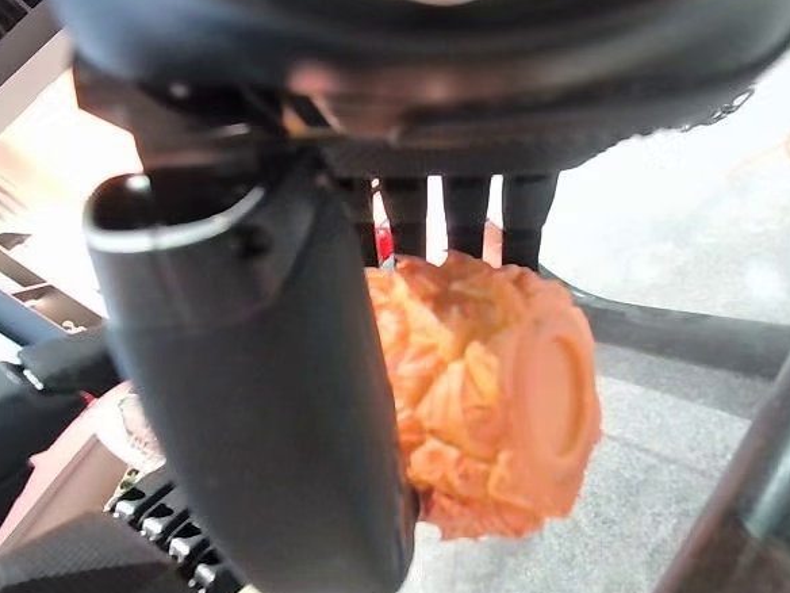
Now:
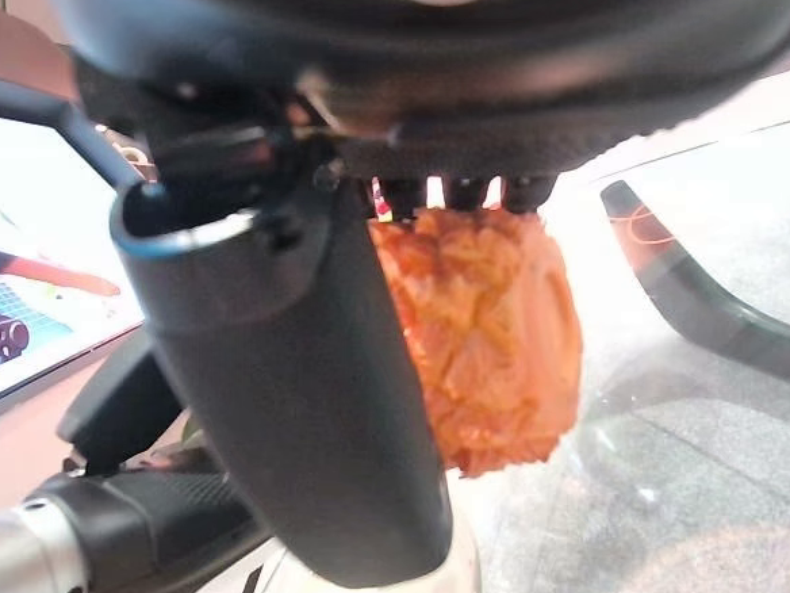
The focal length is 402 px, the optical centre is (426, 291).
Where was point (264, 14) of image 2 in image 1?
on the gripper
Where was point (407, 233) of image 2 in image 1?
moved
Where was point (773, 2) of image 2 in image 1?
on the gripper
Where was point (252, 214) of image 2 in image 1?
moved
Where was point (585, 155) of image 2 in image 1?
on the gripper
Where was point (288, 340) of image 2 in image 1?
on the gripper
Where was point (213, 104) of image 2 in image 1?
on the gripper
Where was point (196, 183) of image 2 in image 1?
on the gripper
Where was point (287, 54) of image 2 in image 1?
on the gripper
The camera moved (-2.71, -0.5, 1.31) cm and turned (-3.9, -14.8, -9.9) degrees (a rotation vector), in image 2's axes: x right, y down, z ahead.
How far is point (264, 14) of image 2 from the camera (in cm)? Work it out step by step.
Same point in image 1: it moves with the camera, so can't triangulate
Estimated depth: about 3.8 cm
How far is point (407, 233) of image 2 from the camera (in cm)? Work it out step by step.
Same point in image 1: it moved, so can't triangulate
Estimated depth: about 8.9 cm
